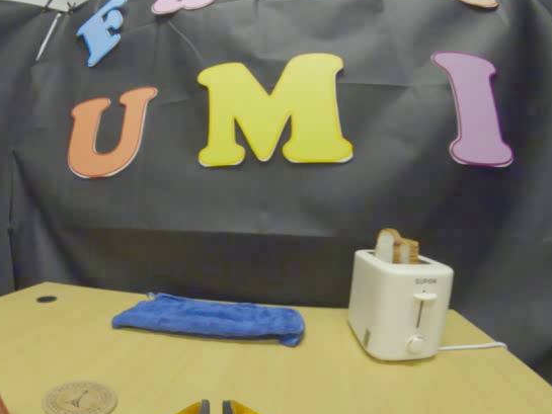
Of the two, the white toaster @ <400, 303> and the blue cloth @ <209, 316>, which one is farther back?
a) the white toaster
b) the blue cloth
b
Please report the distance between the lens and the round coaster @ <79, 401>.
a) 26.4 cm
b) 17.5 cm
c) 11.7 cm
a
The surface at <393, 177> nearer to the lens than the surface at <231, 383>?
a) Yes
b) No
b
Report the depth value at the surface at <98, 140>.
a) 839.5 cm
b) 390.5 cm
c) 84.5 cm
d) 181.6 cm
c
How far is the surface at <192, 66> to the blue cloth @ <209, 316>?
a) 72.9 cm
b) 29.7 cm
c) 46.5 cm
a
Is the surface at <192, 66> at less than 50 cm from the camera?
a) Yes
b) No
b
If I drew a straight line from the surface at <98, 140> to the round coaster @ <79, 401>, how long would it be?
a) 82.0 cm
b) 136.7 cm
a
